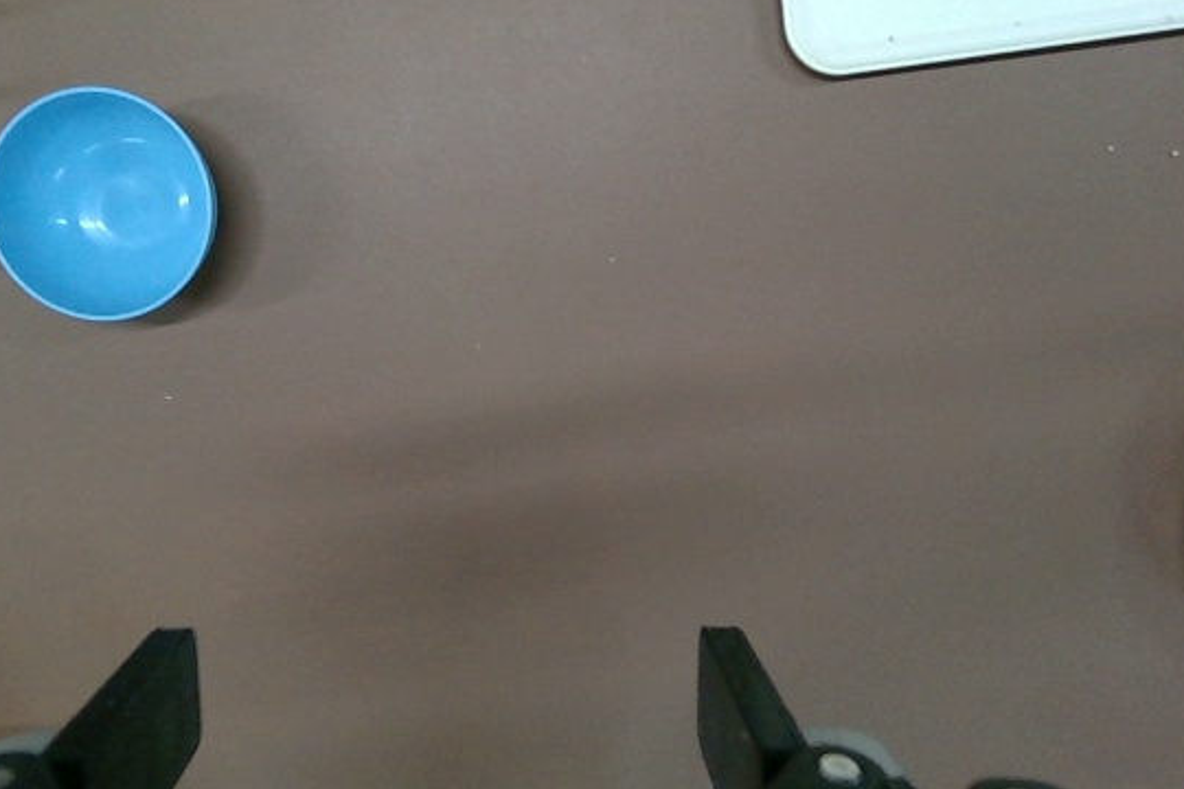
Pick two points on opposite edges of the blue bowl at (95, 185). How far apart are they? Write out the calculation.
Physical size: about 13.4 cm
Edges: (99, 88), (99, 318)
Size in pixels = 318 - 88 = 230 px
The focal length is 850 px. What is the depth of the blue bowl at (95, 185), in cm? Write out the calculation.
Distance from the camera = focal length * physical size / size in pixels = 850 * 13.4 / 230 = 49.5 cm
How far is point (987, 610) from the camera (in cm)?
56.6
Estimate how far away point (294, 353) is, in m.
0.551
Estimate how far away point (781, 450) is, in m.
0.555
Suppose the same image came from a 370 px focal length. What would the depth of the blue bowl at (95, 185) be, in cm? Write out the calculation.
Distance from the camera = focal length * physical size / size in pixels = 370 * 13.4 / 230 = 21.6 cm
